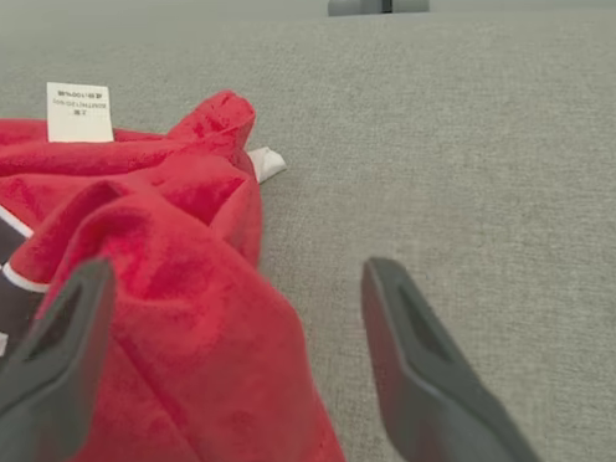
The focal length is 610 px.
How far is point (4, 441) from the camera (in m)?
0.069
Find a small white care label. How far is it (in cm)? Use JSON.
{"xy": [75, 99], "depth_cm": 24.4}
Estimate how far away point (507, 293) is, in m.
0.200
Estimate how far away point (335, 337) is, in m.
0.199
